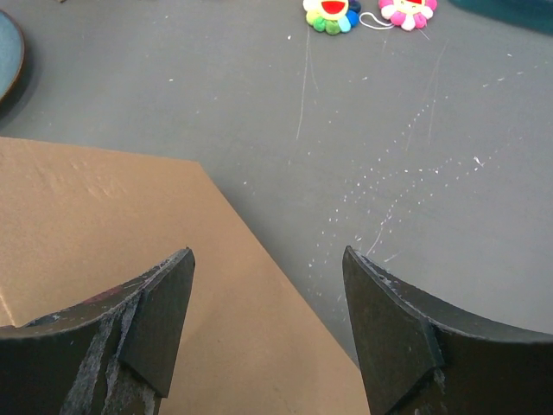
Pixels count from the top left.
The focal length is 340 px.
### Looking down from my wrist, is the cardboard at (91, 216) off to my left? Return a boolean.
true

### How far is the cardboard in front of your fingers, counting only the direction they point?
1.6 inches

